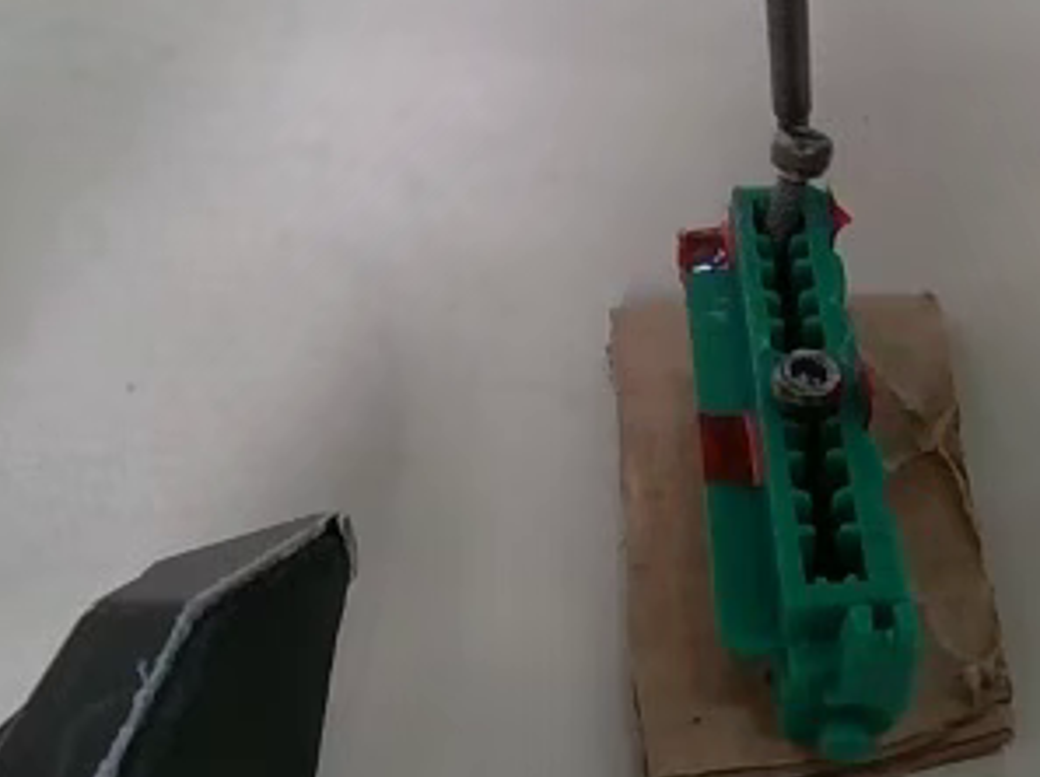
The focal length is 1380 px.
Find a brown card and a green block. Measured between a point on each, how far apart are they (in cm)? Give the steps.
Brown card: at (719, 761), depth ≈ 9.8 cm
Green block: at (803, 540), depth ≈ 9.5 cm
Difference in the image plane ≈ 1.7 cm
Depth difference = 9.8 - 9.5 = 0.3 cm
Distance = sqrt(difference in the image plane^2 + depth difference^2) = sqrt(1.7^2 + 0.3^2) = 1.7 cm
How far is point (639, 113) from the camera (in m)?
0.15
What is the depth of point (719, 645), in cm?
10.3
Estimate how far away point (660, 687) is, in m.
0.10
